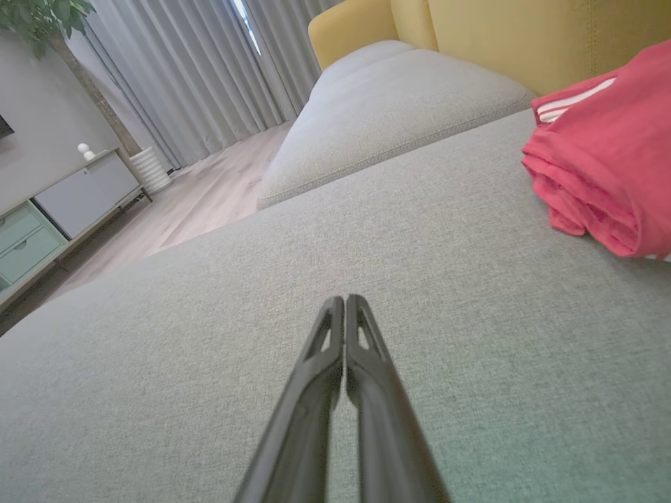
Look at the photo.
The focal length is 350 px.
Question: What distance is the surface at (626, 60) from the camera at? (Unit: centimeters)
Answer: 46.7 cm

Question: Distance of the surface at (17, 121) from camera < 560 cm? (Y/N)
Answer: Y

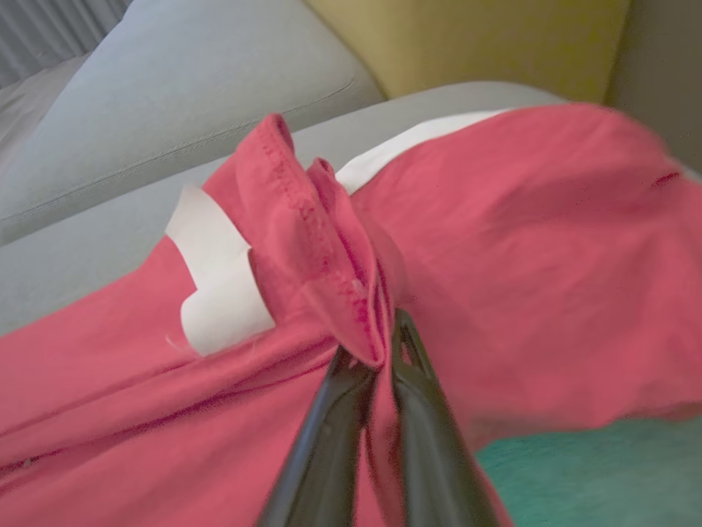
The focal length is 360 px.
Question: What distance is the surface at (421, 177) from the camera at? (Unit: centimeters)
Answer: 16.6 cm

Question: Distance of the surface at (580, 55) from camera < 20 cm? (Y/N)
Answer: N

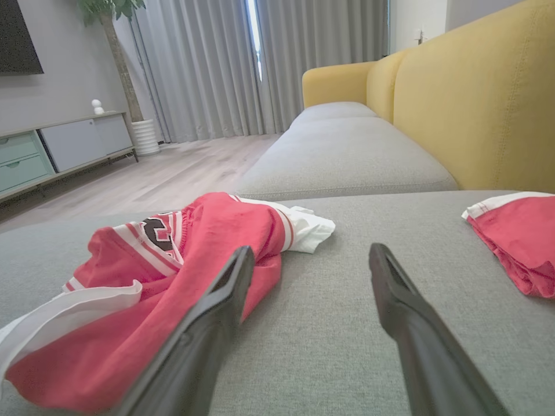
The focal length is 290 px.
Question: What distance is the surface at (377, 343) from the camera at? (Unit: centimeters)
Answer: 19.4 cm

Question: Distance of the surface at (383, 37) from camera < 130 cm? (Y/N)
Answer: N

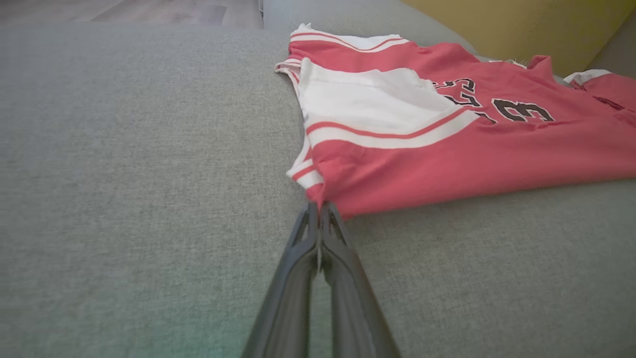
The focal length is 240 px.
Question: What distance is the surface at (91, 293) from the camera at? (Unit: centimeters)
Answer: 9.2 cm

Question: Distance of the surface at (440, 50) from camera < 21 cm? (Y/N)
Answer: N

